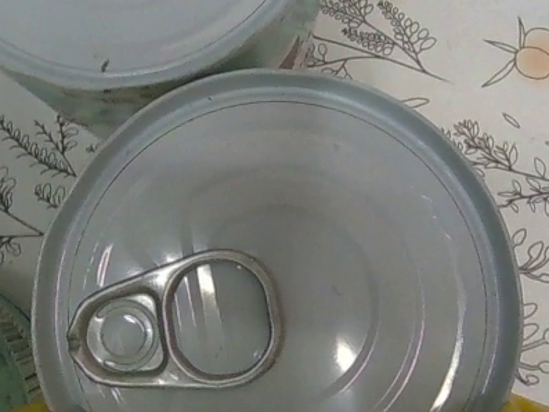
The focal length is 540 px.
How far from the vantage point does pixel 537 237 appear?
0.479ft

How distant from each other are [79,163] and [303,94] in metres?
0.081

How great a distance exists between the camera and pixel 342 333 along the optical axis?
0.271 ft

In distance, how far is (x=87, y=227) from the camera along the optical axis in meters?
0.087

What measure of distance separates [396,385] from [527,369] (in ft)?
0.261

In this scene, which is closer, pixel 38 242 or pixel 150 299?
pixel 150 299

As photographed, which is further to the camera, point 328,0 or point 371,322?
point 328,0

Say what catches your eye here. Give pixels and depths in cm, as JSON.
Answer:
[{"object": "white pull-tab lid", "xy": [278, 303], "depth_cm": 8.3}]

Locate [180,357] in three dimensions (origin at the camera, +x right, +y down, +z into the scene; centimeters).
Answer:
(-1.4, 2.3, 8.2)

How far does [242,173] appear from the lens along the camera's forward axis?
0.287ft

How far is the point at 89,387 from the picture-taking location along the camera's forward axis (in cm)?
8.2

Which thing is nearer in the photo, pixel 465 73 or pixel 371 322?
pixel 371 322

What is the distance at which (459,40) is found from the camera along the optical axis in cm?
15.1

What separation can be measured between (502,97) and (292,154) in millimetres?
89

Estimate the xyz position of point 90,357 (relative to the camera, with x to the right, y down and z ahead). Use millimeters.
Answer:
(-28, 23, 82)

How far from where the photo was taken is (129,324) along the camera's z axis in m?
0.083

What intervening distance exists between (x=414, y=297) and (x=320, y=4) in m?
0.096

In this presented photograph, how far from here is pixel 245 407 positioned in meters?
0.081
